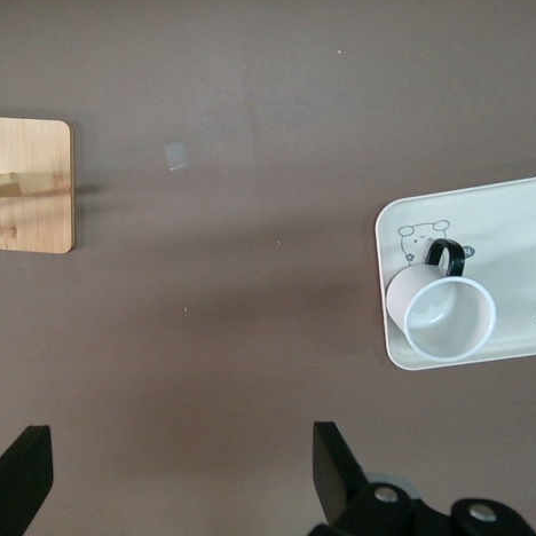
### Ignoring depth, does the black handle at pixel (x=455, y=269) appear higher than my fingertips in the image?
yes

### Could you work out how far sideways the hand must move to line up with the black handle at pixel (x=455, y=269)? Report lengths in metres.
right 0.271 metres

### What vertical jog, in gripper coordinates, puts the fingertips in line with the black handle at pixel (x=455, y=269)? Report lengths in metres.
up 0.031 metres

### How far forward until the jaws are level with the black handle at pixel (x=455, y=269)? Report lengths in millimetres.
317 millimetres

